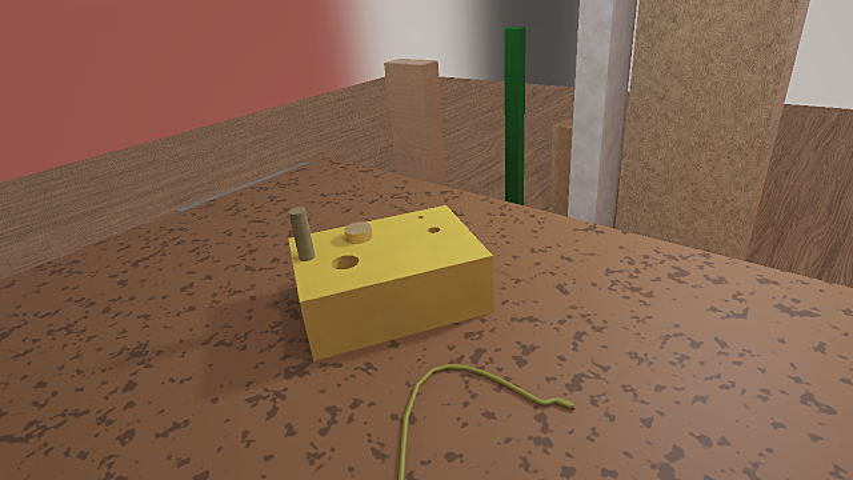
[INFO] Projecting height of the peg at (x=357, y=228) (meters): 0.009
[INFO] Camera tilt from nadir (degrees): 62
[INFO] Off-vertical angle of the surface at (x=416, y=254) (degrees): 90
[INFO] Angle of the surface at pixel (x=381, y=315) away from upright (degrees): 0
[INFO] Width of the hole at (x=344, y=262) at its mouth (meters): 0.021
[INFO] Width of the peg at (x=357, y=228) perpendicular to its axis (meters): 0.022
